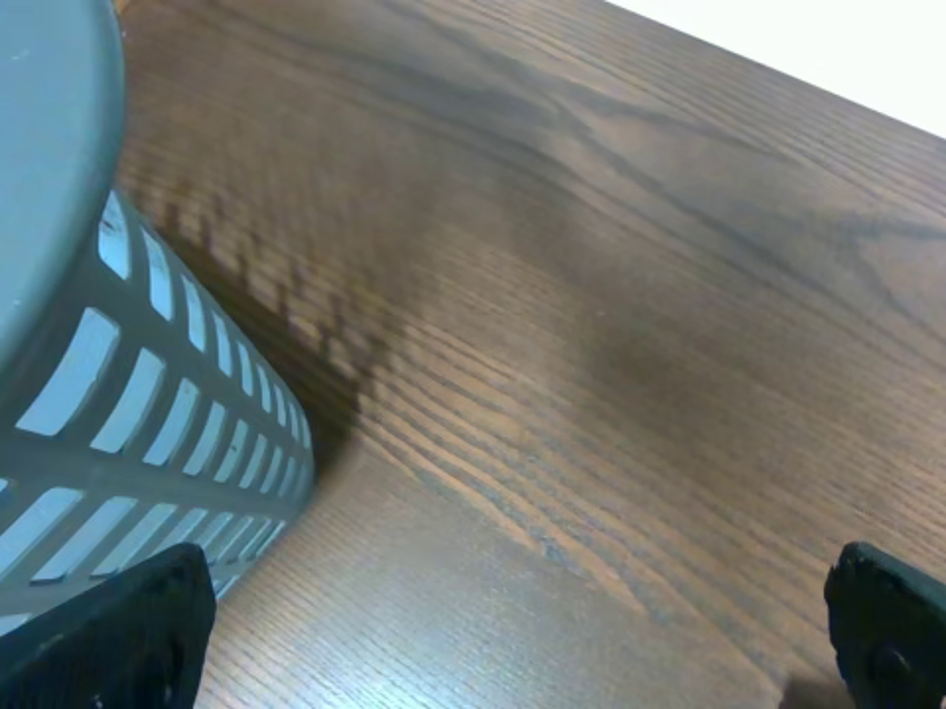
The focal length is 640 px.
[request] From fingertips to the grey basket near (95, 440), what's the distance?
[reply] The grey basket sits 10.9 centimetres from the gripper's fingertips.
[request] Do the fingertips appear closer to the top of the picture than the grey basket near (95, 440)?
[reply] No.
